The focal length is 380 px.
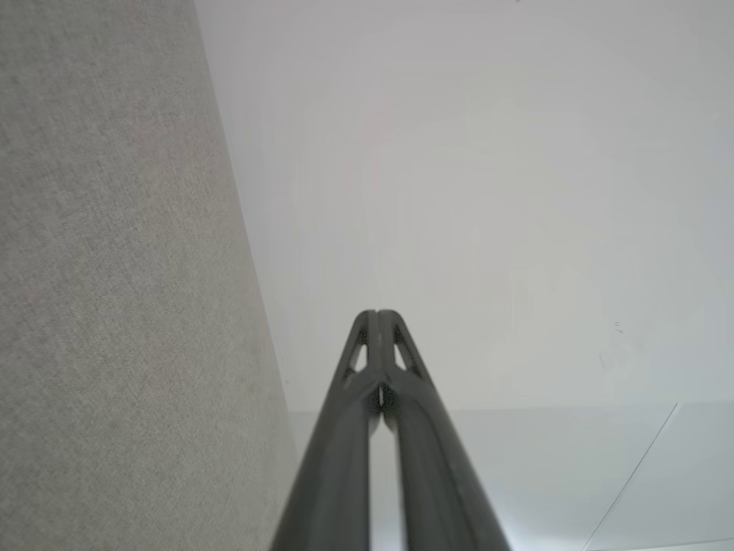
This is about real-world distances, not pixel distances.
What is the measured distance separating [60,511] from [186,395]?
0.300ft

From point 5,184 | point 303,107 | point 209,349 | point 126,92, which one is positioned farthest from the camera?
point 303,107

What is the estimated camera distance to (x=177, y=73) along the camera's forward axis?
0.258m

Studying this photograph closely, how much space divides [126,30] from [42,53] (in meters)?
0.069

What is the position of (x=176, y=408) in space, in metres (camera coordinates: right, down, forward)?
(-0.118, 0.082, 0.237)

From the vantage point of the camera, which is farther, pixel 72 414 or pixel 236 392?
pixel 236 392

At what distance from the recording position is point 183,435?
0.243 m

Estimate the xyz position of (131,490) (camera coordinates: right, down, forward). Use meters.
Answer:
(-0.124, 0.113, 0.200)

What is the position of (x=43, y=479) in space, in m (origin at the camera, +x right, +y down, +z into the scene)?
(-0.134, 0.084, 0.154)

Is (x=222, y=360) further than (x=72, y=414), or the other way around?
(x=222, y=360)

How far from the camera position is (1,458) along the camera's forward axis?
139 millimetres

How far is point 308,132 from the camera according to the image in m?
0.481

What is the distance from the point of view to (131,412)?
0.659 feet

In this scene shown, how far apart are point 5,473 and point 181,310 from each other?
12.1 cm

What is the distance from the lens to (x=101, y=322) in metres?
0.184

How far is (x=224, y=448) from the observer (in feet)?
0.975

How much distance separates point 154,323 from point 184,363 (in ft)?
0.130

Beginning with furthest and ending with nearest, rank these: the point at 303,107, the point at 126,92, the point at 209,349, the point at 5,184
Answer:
the point at 303,107, the point at 209,349, the point at 126,92, the point at 5,184

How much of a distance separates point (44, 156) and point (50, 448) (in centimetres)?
12.3

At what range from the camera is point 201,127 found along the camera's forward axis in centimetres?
28.7

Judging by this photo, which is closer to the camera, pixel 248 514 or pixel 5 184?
pixel 5 184

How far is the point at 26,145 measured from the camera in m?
0.147

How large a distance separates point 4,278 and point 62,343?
0.037m
